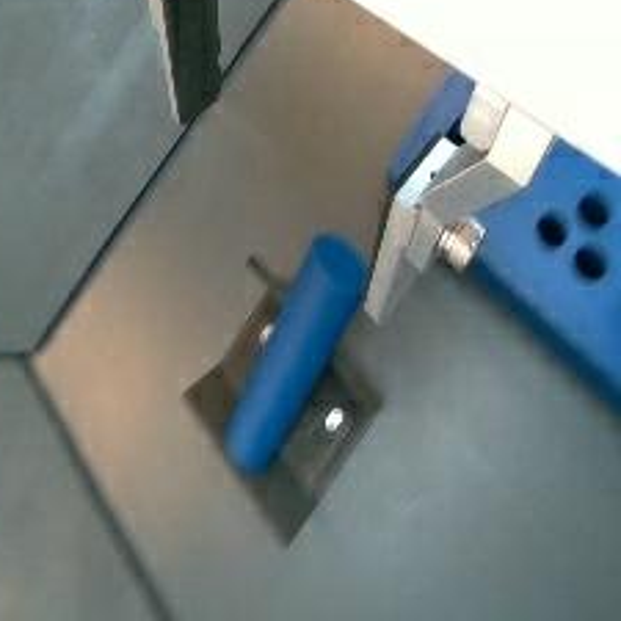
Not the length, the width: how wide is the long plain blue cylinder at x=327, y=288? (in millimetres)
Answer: 37 millimetres
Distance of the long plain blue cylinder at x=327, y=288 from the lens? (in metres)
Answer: 0.248 metres
